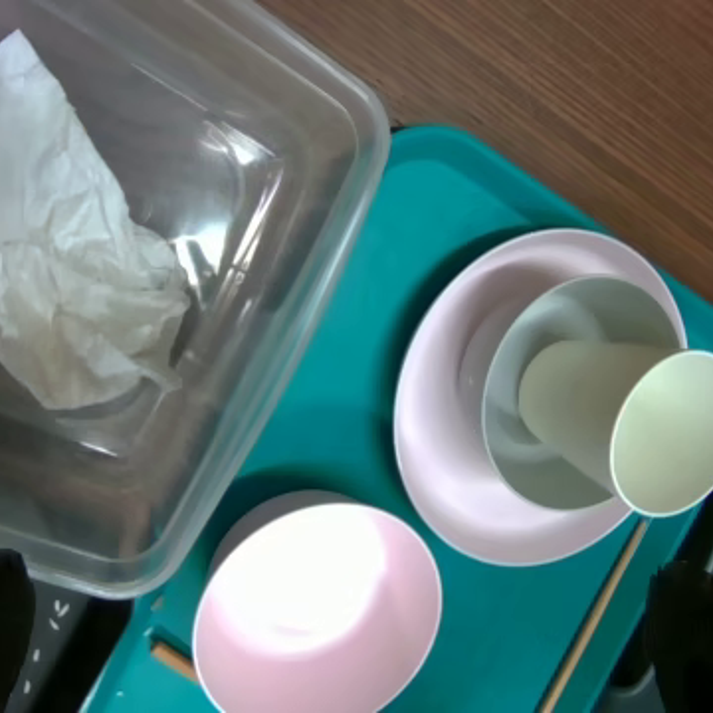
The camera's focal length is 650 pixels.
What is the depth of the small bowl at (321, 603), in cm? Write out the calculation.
Physical size ≈ 11.6 cm
Edge pixels: (201, 602), (440, 602)
Apparent size = 440 - 201 = 239 px
Depth = focal length * physical size / apparent size = 650 * 11.6 / 239 = 31.5 cm
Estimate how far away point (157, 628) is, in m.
0.32
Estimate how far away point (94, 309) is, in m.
0.26
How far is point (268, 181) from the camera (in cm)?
29.9
